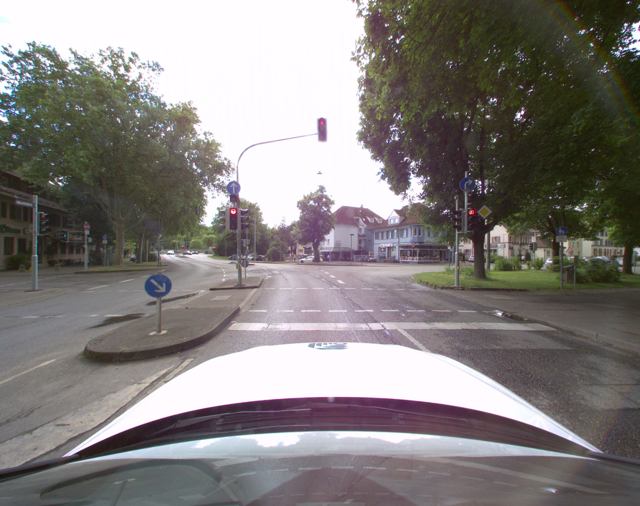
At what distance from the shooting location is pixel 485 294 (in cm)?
894

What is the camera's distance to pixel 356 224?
192 feet

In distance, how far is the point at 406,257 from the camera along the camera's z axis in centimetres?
4535

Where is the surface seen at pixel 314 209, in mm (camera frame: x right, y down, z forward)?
(-1334, -5760, 33493)

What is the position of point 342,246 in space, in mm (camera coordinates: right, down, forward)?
(4257, -1193, 57515)

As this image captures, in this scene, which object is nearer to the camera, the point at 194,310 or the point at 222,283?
the point at 194,310

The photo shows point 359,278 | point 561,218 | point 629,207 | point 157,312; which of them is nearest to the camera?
point 157,312

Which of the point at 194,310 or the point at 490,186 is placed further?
the point at 490,186

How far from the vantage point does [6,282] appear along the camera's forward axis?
14104 millimetres

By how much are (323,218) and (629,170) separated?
28861 millimetres

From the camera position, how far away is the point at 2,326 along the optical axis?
5248 millimetres

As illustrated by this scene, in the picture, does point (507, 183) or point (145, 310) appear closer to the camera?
point (145, 310)

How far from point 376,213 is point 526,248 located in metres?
34.1

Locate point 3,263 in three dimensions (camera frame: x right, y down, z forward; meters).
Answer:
(-27.67, 1.05, 20.65)

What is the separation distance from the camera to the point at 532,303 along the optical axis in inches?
299

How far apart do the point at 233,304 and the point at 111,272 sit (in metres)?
20.2

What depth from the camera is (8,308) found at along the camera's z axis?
23.2 feet

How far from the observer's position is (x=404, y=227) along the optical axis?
46.0 m

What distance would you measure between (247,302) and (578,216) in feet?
116

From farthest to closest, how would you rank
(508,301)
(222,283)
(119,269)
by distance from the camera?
(119,269) > (222,283) > (508,301)

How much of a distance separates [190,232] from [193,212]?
22.6 meters

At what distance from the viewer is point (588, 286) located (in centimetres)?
1201

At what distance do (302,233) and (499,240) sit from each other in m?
43.1
